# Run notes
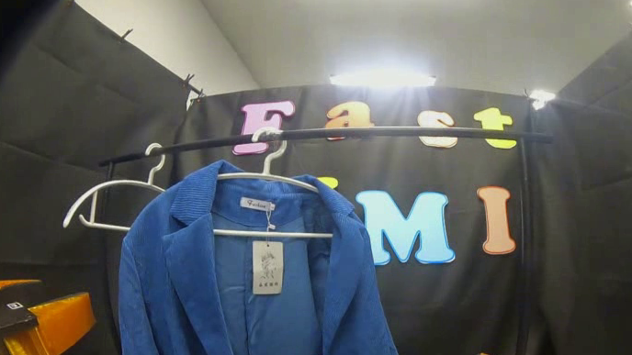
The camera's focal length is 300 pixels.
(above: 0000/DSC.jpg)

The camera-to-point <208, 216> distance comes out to thirty-eight centimetres.
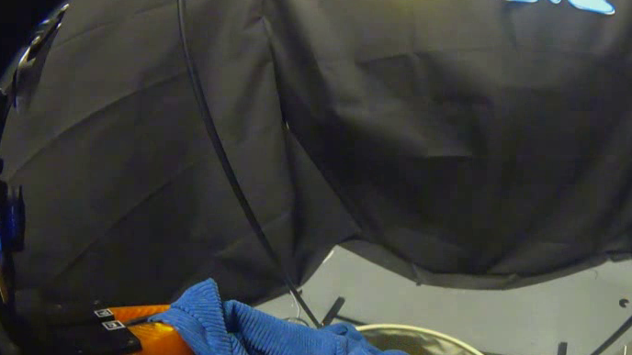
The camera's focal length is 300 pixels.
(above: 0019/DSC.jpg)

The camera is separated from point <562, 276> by seventy-four centimetres.
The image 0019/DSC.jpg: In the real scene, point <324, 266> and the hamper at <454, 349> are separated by eighty-one centimetres, point to point.
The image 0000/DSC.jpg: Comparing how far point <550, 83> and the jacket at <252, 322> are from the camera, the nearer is the jacket at <252, 322>.
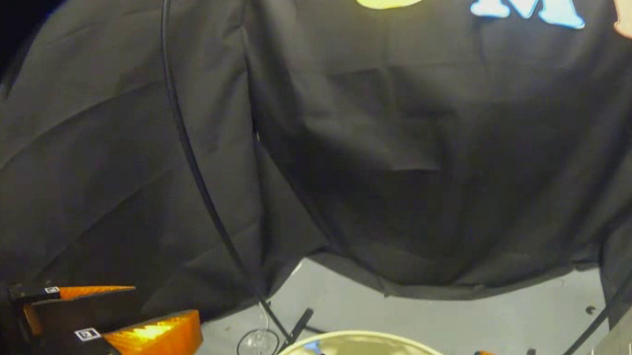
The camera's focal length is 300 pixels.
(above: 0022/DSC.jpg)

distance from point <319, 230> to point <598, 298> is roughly one hundred twenty-one centimetres
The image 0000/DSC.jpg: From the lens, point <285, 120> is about one hundred thirty-nine centimetres away.
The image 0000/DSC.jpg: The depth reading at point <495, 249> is eighty-six centimetres.
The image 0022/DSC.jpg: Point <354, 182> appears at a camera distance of eighty-seven centimetres.
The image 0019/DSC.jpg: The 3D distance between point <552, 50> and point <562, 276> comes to ninety-one centimetres.
